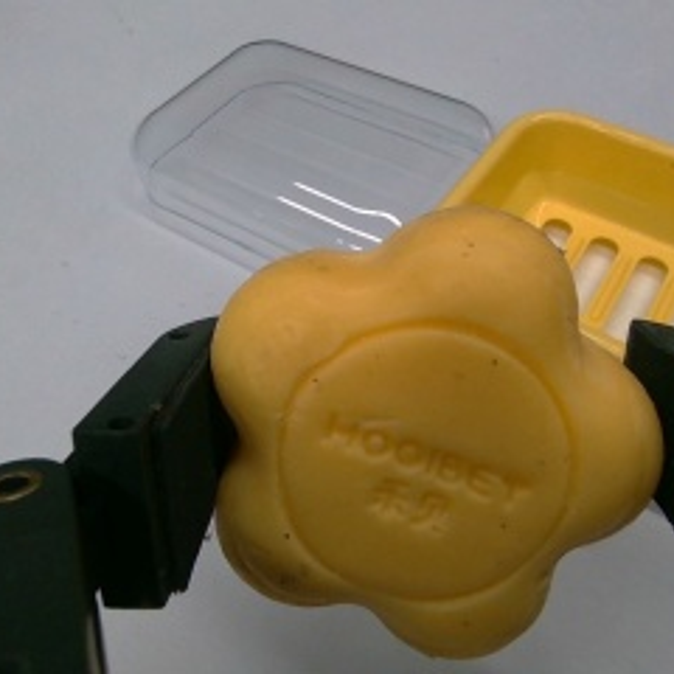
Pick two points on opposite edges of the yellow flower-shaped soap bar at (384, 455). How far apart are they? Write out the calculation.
Physical span ≈ 5.7 cm
Opposite edges: (219, 506), (633, 380)
Apparent span = √((633 − 219)² + (506 − 380)²) = 433 px
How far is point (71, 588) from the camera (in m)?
0.052
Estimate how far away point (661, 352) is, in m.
0.087
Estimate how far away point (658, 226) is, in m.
0.210
